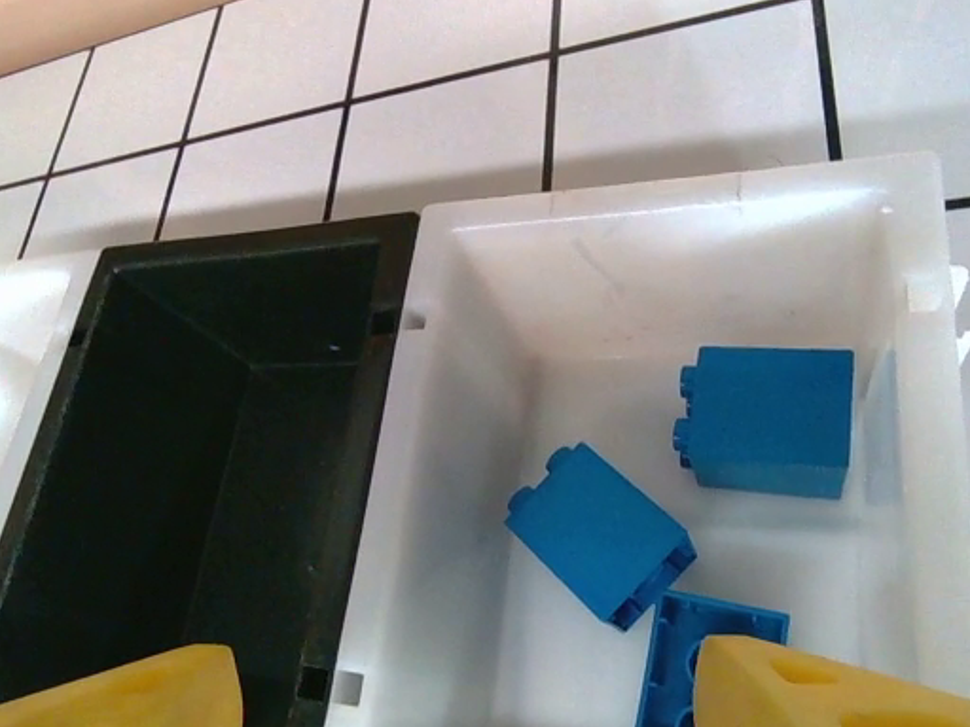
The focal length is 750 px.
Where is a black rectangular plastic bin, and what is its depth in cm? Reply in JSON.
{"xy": [192, 496], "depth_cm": 27.7}
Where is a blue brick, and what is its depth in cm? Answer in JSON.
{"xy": [764, 426], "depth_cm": 19.2}
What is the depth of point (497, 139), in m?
0.308
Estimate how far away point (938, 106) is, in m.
0.241
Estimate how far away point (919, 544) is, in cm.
13.3
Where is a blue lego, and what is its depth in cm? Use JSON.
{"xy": [601, 534], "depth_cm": 19.8}
